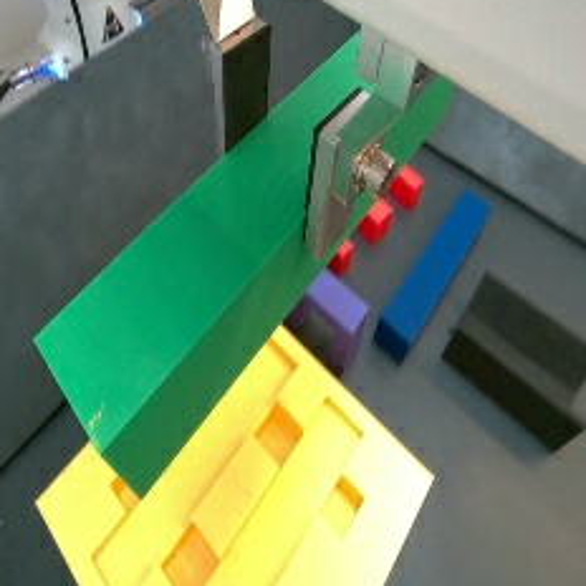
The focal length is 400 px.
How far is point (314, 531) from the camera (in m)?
0.30
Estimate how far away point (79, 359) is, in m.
0.12
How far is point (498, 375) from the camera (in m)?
0.39
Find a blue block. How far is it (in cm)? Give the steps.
Position in the image: (410, 309)
Edges: (384, 350), (479, 198)
Size in pixels = √((479 - 384)² + (350 - 198)²) = 179 px
True size ≈ 20.1 cm
Distance from the camera = focal length × true size / size in pixels = 400 × 20.1 / 179 = 44.9 cm
